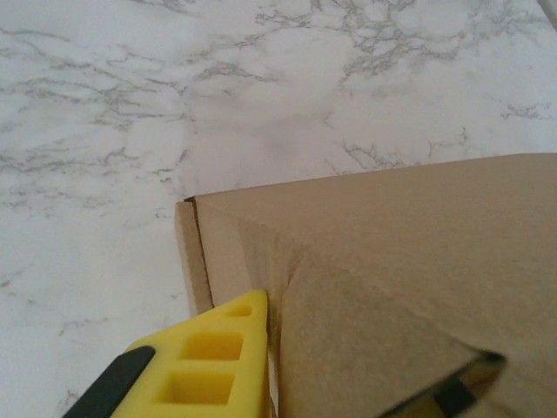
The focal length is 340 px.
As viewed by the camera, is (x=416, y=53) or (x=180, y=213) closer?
(x=180, y=213)

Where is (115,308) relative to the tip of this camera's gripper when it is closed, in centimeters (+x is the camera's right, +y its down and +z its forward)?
(-9.3, 2.8, 9.6)

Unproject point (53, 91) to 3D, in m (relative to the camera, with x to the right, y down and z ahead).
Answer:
(-0.144, -0.075, 0.217)

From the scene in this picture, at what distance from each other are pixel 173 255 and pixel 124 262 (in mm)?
28

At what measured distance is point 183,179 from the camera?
0.227 meters

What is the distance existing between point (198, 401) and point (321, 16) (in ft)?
1.123

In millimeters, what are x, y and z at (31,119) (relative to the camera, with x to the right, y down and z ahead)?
(-151, -54, 208)

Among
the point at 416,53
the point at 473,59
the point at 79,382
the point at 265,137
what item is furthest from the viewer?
the point at 473,59

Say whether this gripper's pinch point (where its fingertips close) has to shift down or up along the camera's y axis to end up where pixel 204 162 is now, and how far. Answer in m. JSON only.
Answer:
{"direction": "up", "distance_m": 0.061}

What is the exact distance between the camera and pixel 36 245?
0.189 meters

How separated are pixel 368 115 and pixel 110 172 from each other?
0.213 meters

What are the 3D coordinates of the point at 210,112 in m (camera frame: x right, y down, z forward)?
(-0.049, -0.070, 0.250)

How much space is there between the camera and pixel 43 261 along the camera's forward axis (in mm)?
187

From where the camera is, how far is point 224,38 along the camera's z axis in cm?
27.5

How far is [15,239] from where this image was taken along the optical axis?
186 mm

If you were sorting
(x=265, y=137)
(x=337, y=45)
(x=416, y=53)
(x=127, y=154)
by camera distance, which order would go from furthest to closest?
1. (x=416, y=53)
2. (x=337, y=45)
3. (x=265, y=137)
4. (x=127, y=154)

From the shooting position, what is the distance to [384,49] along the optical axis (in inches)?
13.19

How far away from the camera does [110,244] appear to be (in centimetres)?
20.1

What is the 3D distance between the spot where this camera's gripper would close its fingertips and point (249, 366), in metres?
0.036

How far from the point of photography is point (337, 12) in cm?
32.9

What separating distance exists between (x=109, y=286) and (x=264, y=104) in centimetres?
17.0

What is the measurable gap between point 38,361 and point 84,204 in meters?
0.087

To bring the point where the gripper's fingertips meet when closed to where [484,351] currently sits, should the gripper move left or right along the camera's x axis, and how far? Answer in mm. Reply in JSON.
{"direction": "right", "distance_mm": 25}

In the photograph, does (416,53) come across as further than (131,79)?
Yes

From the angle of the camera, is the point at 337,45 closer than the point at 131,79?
No

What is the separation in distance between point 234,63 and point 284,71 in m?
0.042

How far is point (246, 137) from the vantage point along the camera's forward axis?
0.253 m
